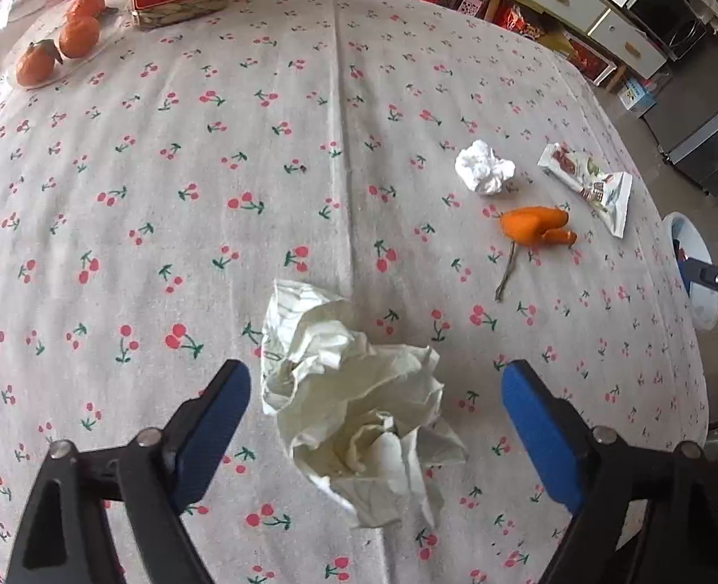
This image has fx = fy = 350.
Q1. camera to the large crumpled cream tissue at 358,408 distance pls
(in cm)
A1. 10.4

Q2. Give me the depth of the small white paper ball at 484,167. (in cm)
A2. 20.1

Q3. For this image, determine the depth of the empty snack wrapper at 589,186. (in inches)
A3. 10.0

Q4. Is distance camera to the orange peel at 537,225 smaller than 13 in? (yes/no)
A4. Yes.

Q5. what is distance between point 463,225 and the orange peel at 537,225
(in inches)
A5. 1.8

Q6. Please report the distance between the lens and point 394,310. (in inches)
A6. 6.8

